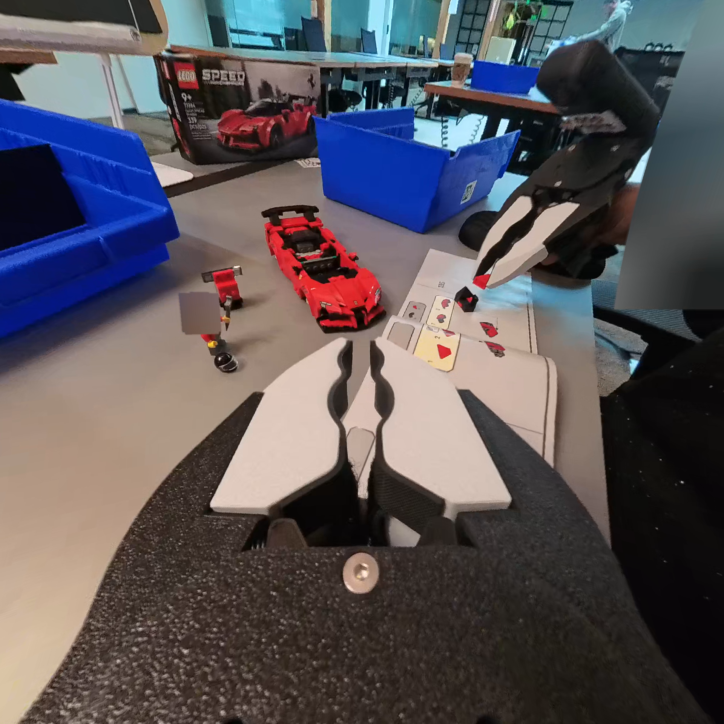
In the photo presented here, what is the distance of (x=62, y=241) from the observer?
218 mm

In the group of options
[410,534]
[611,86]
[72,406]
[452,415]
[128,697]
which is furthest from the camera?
[611,86]

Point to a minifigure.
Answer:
[213, 337]

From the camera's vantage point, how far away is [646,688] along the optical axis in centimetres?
4.1

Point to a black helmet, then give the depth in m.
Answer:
(226, 361), 0.220 m

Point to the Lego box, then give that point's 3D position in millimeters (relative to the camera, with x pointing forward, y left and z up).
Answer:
(243,113), at (543, 213, 444)

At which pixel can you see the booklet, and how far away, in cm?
[501,376], 21.2 cm

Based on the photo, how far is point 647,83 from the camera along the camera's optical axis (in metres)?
1.684

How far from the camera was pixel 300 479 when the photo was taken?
6.9cm

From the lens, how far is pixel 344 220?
437 mm

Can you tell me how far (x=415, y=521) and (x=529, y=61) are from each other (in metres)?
7.160

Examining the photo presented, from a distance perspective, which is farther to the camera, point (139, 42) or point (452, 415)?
point (139, 42)

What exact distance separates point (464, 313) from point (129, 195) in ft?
1.087

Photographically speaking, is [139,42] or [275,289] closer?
[275,289]

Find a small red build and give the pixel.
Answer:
(227, 284)

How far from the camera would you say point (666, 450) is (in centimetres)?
19.9

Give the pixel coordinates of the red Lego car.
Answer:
(321,270)

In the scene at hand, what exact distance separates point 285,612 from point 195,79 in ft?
2.314

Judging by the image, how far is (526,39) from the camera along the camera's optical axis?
4662 mm

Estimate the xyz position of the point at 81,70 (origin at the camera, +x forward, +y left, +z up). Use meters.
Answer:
(3.222, 2.974, 3.094)

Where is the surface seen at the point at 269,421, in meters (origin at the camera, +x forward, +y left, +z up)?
(0.085, 0.026, -0.017)

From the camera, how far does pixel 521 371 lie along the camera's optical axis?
213 millimetres

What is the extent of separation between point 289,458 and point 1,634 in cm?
15.7
